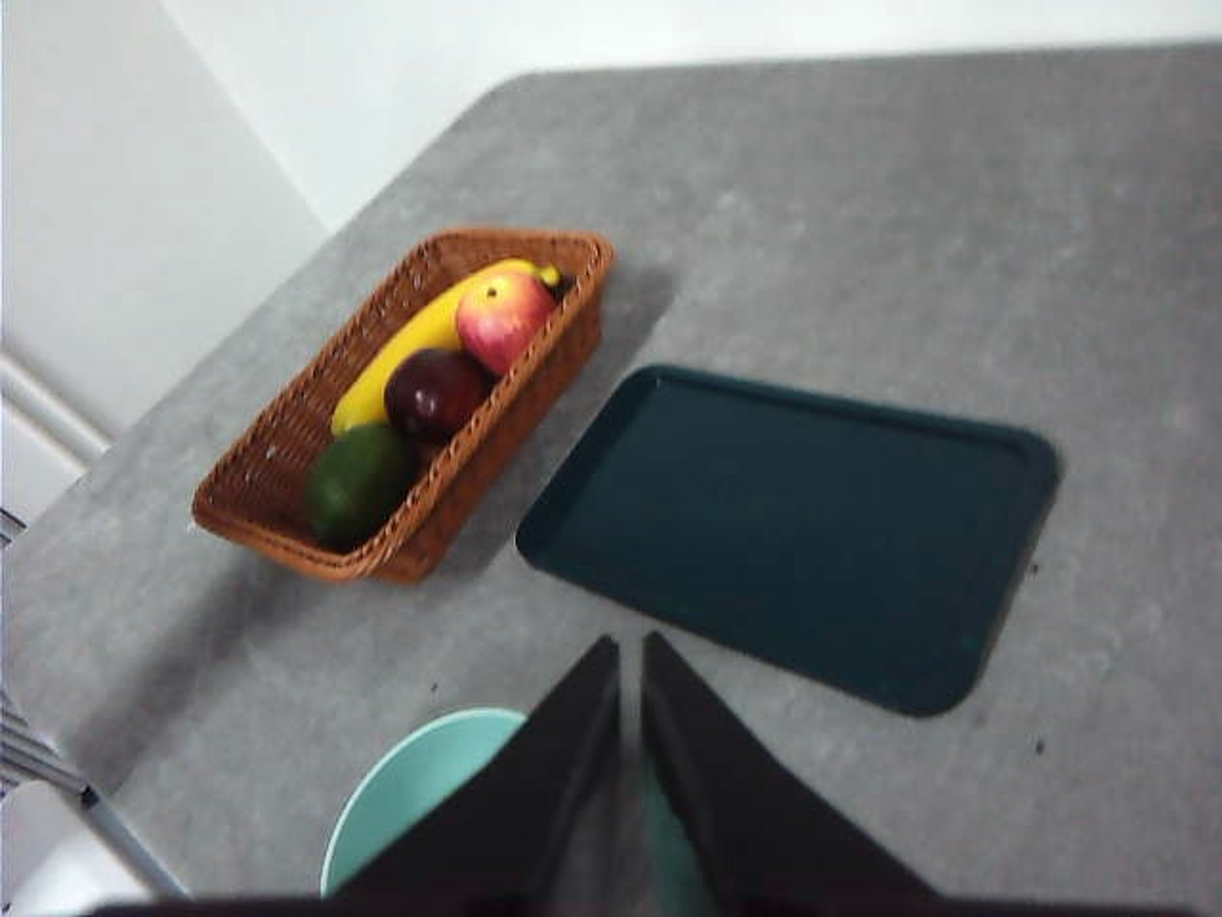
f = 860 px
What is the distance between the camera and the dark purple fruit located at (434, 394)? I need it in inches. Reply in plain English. Looking through the camera, the dark purple fruit located at (434, 394) is about 21.5 inches away.
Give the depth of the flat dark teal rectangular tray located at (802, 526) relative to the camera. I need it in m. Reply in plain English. In camera coordinates, the flat dark teal rectangular tray located at (802, 526) has a depth of 0.451 meters.
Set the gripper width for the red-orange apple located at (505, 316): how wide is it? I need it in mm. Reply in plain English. To grasp the red-orange apple located at (505, 316), the gripper must open about 67 millimeters.
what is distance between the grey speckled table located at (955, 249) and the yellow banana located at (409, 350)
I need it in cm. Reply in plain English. The estimated distance from the yellow banana located at (409, 350) to the grey speckled table located at (955, 249) is 36.8 centimeters.
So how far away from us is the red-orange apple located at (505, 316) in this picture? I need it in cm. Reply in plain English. The z-distance from the camera to the red-orange apple located at (505, 316) is 56.3 centimeters.
